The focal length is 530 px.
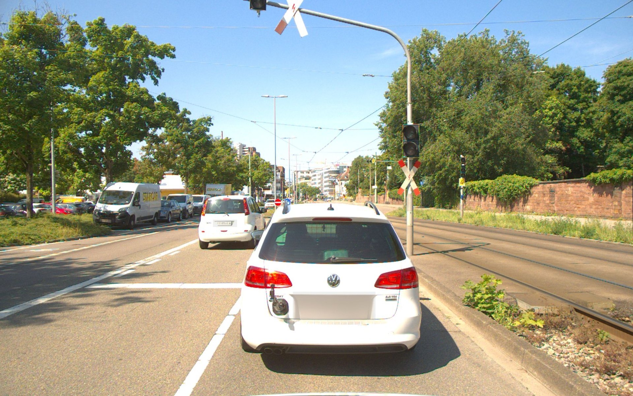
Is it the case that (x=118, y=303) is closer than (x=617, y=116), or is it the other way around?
(x=118, y=303)

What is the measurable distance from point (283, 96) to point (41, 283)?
39.5m

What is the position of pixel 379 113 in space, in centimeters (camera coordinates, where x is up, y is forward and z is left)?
(860, 5907, -644)

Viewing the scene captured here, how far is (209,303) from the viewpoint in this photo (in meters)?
7.59

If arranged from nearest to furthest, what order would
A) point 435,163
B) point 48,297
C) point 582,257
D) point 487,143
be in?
point 48,297, point 582,257, point 487,143, point 435,163

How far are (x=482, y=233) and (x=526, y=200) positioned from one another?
702 inches

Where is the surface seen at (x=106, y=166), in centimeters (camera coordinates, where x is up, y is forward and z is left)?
(177, 3547, 1435)

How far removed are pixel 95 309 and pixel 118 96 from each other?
28.8 m

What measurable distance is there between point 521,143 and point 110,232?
39.7 meters

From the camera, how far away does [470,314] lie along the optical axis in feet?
22.0

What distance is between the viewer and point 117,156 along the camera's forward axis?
32896mm

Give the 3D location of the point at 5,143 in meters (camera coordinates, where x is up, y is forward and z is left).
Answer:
(2.10, 22.74, 13.50)

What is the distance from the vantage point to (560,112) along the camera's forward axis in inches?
2977

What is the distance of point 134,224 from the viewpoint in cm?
2942

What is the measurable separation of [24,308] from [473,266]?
777 centimetres

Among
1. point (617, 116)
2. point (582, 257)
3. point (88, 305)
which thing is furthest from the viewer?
point (617, 116)

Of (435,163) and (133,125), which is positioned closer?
(133,125)

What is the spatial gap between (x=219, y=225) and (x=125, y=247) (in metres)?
3.62

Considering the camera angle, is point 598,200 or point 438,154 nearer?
point 598,200

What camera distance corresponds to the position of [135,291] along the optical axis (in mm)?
8615

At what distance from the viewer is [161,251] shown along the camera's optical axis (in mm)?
14889

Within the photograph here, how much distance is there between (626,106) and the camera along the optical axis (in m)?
77.6

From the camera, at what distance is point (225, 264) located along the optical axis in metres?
12.1
